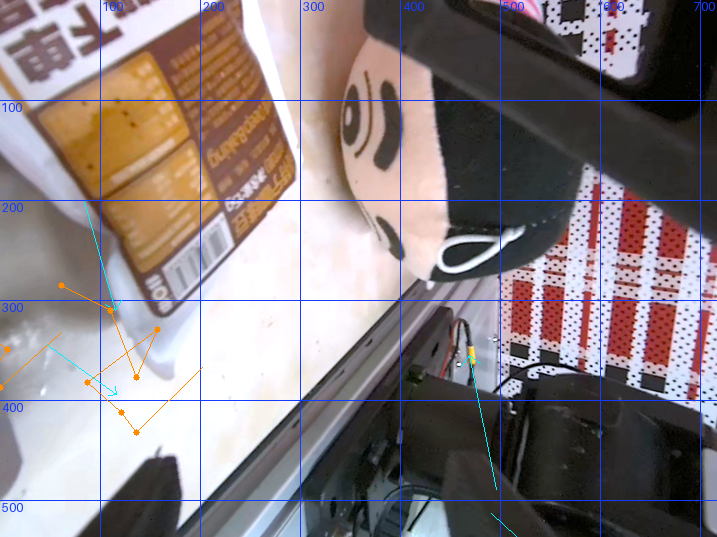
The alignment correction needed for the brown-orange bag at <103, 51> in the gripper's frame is 4.3 cm left and 7.5 cm up.
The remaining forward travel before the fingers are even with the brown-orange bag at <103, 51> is 3.6 cm.
